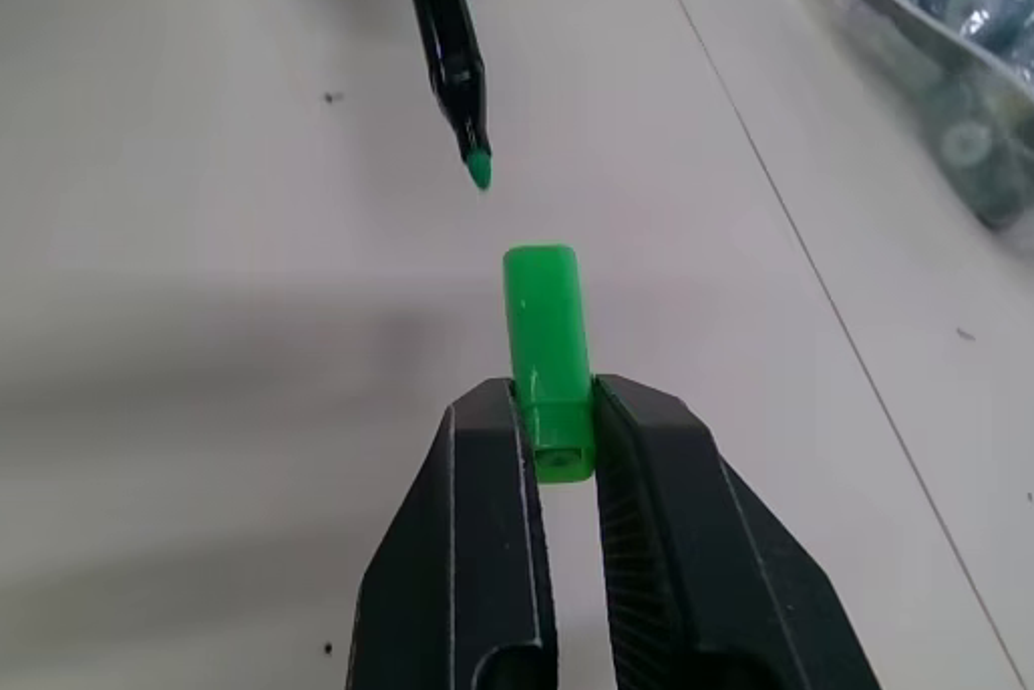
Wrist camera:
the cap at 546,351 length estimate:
3 cm
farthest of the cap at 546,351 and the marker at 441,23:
the marker
